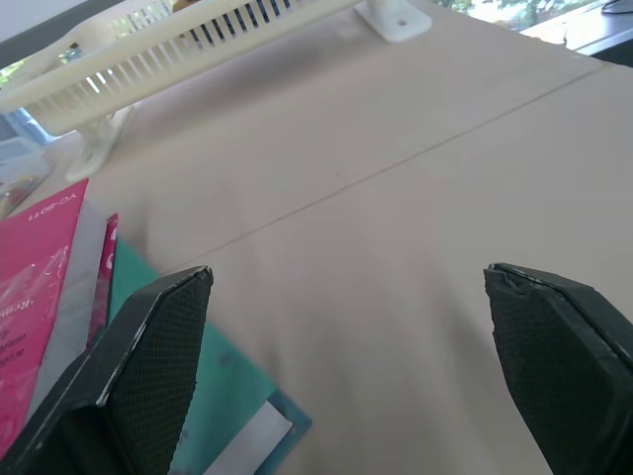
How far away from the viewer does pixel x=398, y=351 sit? Approximately 5 inches.
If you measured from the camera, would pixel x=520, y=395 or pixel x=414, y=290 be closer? Pixel x=520, y=395.
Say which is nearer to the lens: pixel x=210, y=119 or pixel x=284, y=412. Pixel x=284, y=412.
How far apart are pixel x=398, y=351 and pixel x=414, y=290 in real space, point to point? Approximately 1 inch.
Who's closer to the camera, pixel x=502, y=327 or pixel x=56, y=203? Pixel x=502, y=327.
